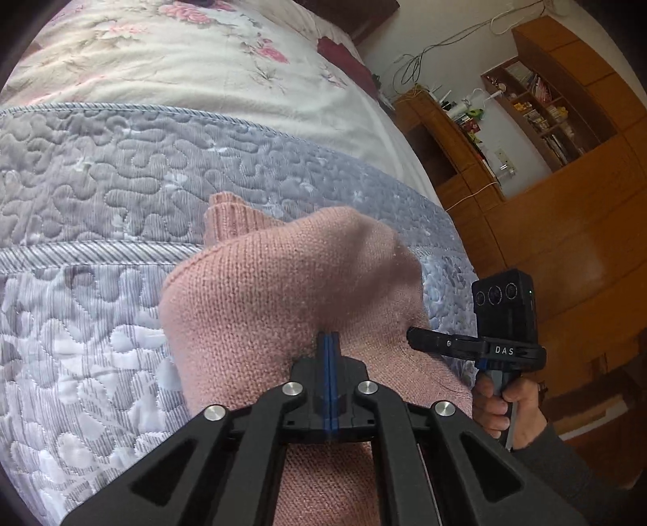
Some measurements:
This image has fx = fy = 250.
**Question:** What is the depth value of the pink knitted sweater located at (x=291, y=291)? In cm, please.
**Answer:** 10.1 centimetres

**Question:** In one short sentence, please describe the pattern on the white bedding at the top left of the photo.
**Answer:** The white bedding has a floral pattern with pink flowers.

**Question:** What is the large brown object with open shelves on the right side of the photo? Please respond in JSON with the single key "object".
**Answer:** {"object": "wooden cabinet"}

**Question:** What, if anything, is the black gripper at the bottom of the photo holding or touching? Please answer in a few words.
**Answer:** A pink knitted garment.

